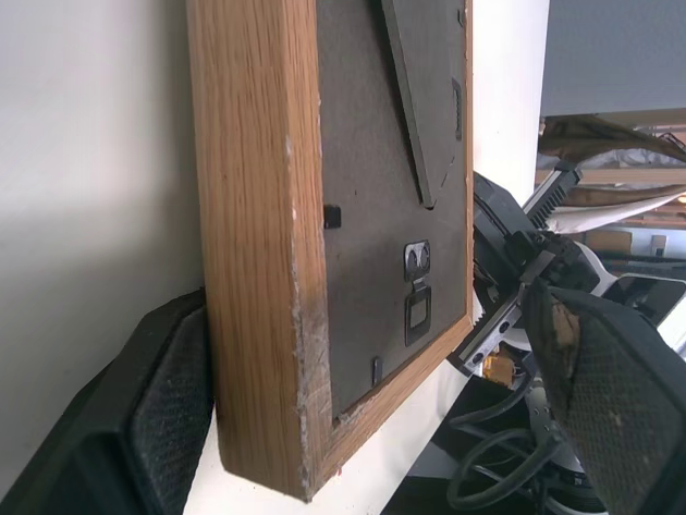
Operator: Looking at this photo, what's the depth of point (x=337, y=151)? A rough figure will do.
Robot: 4 in
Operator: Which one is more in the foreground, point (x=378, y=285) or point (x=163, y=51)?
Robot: point (x=163, y=51)
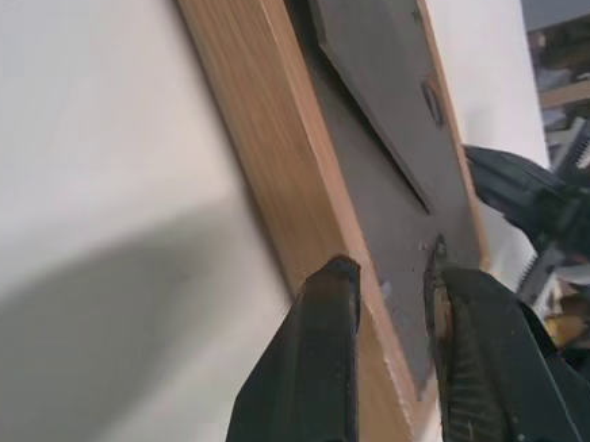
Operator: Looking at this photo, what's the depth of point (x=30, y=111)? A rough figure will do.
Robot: 4 in
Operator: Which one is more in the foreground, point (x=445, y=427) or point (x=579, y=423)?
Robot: point (x=579, y=423)
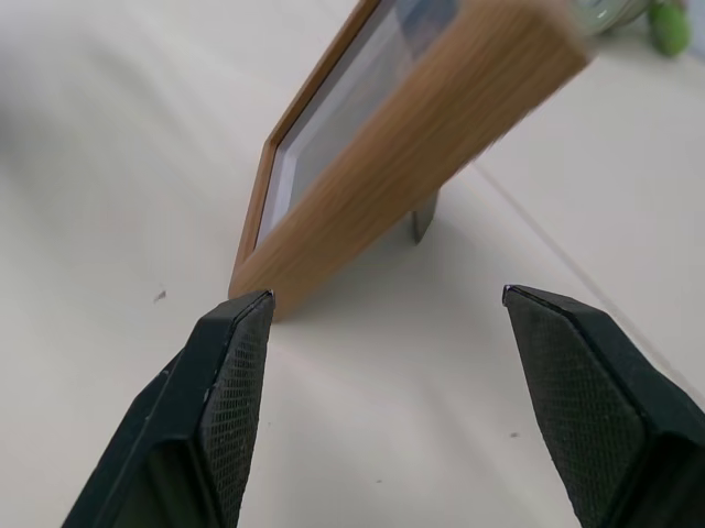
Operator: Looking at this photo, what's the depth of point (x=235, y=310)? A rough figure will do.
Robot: 3 in
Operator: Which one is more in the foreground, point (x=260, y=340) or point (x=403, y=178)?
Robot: point (x=260, y=340)
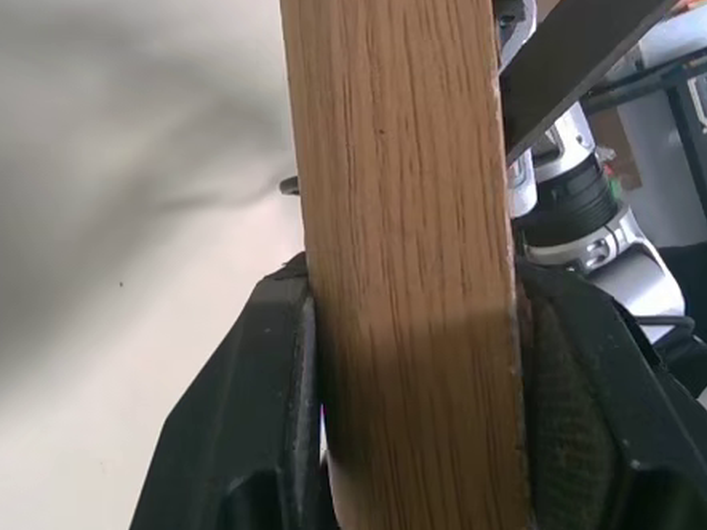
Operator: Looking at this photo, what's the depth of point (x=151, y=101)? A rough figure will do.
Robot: 12 in
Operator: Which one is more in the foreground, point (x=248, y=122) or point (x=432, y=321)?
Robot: point (x=432, y=321)
